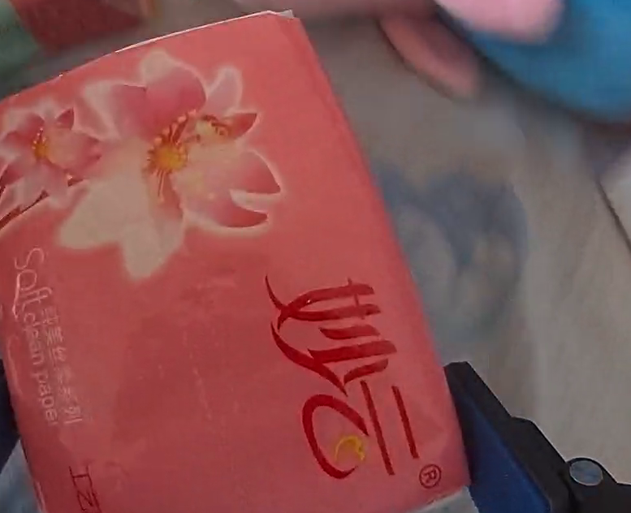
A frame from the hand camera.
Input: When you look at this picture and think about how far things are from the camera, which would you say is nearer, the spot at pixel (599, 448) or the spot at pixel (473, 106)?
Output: spot at pixel (599, 448)
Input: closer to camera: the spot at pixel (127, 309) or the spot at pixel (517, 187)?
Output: spot at pixel (127, 309)
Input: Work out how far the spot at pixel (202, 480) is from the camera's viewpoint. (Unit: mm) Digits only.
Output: 83
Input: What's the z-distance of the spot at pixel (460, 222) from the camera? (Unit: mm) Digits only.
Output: 149
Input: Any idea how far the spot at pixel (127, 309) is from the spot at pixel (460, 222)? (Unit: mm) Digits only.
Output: 101
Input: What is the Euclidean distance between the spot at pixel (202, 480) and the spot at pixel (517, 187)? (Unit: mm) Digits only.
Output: 129
